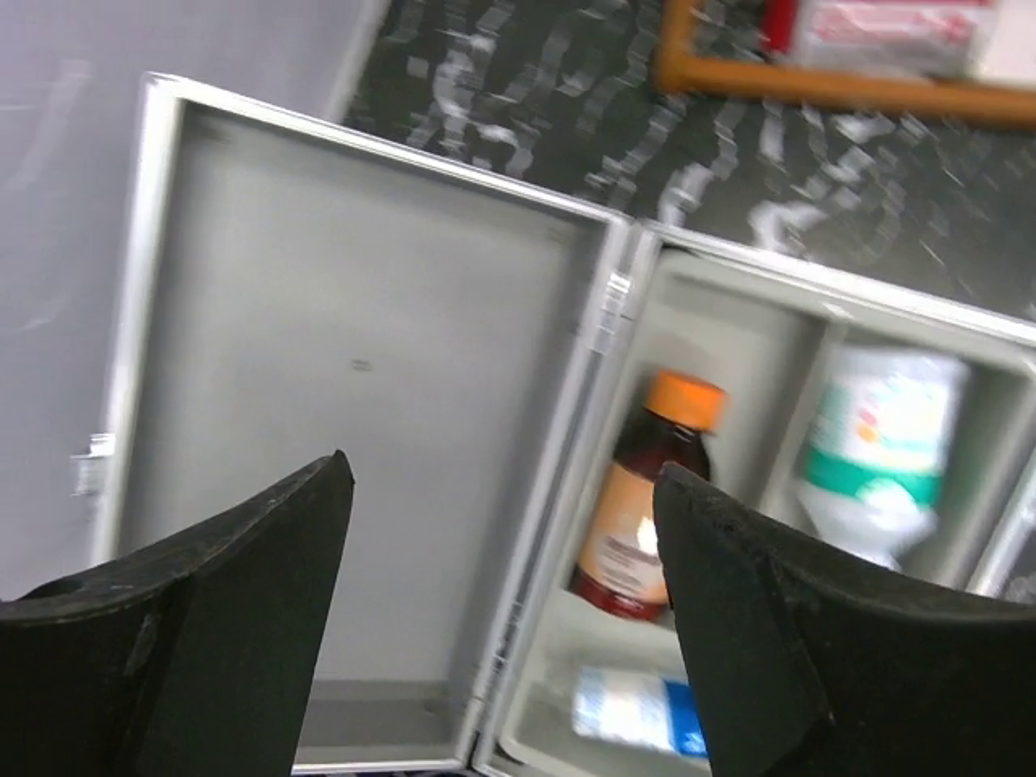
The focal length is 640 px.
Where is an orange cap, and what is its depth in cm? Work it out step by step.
Position in the image: (685, 400)
Edge pixels: (651, 389), (720, 412)
Span in the image = √((720 − 651)² + (412 − 389)²) = 73 px
Physical span ≈ 2.8 cm
Distance = focal length × physical span ÷ span in the image = 640 × 2.8 ÷ 73 = 24.5 cm
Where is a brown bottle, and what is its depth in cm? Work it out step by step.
Position in the image: (617, 575)
Edge pixels: (613, 612), (690, 378)
Span in the image = √((690 − 613)² + (612 − 378)²) = 246 px
Physical span ≈ 9.9 cm
Distance = focal length × physical span ÷ span in the image = 640 × 9.9 ÷ 246 = 25.8 cm
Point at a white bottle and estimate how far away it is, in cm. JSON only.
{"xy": [886, 416], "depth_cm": 21.8}
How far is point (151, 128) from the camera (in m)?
0.18
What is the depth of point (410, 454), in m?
0.27
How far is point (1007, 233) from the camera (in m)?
0.30
